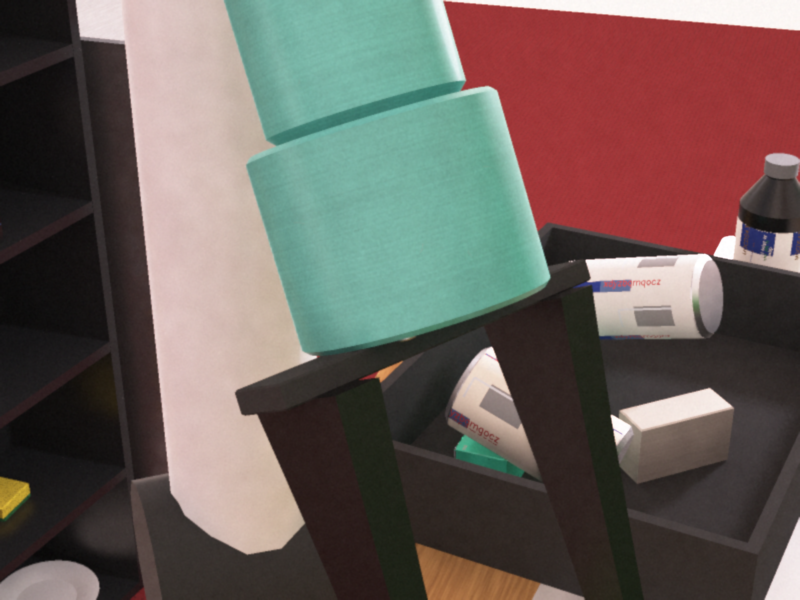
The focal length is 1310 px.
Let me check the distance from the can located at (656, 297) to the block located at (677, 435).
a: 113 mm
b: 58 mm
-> a
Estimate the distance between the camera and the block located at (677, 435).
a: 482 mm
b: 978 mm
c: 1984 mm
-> b
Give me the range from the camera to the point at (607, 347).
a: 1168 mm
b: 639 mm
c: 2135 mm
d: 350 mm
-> a
